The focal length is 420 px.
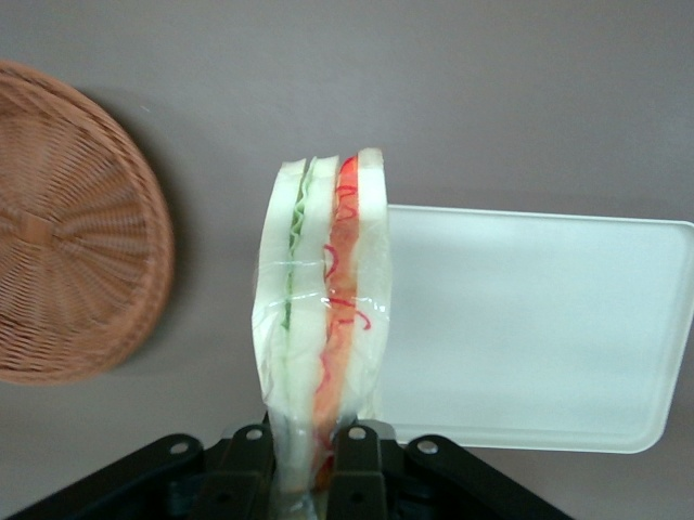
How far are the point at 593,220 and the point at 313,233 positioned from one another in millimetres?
368

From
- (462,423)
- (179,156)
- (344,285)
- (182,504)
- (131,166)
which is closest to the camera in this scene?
(182,504)

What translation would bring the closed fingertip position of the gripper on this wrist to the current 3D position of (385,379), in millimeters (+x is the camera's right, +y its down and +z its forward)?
(51, 73, 297)

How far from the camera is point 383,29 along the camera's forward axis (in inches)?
15.04

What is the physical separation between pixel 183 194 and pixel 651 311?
1.628ft

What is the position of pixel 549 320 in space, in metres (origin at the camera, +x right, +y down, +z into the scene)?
(0.210, 0.058, 0.442)

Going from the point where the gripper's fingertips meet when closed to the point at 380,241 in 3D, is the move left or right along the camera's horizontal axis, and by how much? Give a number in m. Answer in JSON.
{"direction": "right", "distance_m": 0.023}

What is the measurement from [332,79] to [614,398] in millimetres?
452

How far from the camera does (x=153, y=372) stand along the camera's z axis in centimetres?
46.2

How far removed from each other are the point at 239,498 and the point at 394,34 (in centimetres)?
40.0

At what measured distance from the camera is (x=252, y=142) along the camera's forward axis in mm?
405

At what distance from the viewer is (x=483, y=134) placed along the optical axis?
1.320ft

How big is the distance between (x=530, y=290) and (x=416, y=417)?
0.611ft

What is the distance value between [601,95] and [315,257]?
1.251 ft

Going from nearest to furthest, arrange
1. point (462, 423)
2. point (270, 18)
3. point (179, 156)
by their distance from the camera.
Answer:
point (270, 18)
point (179, 156)
point (462, 423)

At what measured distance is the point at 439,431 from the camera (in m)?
0.474

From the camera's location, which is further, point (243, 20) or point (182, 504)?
point (243, 20)

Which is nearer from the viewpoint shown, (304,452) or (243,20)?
(304,452)

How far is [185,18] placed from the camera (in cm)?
38.0

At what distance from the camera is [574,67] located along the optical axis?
0.388 meters

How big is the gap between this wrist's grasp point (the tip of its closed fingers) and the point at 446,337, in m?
0.308

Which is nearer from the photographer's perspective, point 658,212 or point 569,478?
point 658,212

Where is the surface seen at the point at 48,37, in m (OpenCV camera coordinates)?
(-0.276, -0.209, 0.384)

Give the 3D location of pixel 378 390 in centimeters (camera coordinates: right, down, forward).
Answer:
(3.2, 13.8, 46.3)

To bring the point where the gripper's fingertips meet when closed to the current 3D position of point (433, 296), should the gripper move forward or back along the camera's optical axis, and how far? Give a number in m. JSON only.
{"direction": "forward", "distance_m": 0.274}

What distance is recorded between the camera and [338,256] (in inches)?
5.89

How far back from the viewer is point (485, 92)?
394mm
